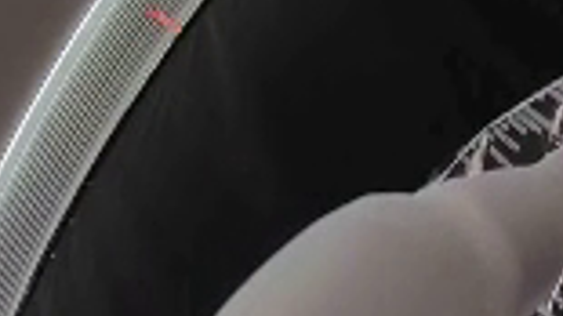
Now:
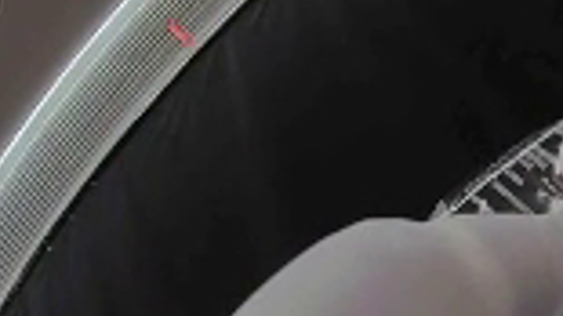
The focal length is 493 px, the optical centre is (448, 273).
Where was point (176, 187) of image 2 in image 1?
[171, 168]
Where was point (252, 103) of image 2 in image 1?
[239, 72]
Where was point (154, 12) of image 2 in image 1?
[132, 1]
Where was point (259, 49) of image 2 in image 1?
[241, 18]
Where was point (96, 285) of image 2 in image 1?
[102, 280]
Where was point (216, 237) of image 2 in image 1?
[215, 211]
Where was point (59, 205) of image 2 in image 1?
[59, 209]
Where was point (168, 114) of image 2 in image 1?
[157, 99]
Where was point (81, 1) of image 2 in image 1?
[58, 3]
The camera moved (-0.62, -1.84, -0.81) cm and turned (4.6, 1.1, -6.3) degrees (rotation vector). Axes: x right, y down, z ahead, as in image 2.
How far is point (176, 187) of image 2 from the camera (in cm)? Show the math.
Same point in image 1: (171, 168)
Lens distortion: too large to triangulate
Depth by eye: about 94.4 cm
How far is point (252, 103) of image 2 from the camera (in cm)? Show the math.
Same point in image 1: (239, 72)
Lens distortion: too large to triangulate
Depth by eye: about 97.7 cm
